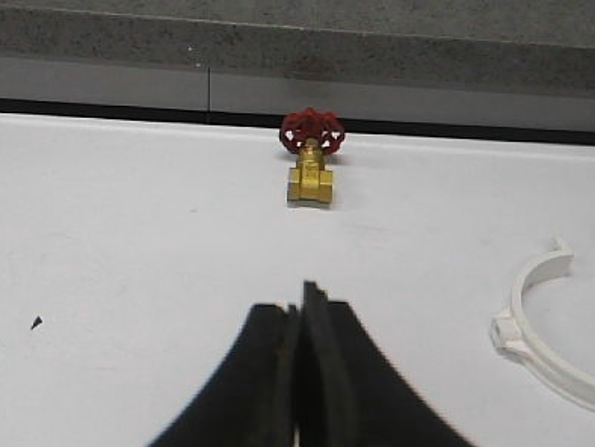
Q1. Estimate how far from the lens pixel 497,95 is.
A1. 24.2 inches.

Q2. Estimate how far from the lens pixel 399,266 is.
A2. 20.3 inches.

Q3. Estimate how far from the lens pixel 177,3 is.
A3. 23.1 inches.

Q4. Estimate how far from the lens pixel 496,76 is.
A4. 23.3 inches.

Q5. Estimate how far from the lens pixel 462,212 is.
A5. 22.2 inches.

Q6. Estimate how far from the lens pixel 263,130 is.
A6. 24.8 inches.

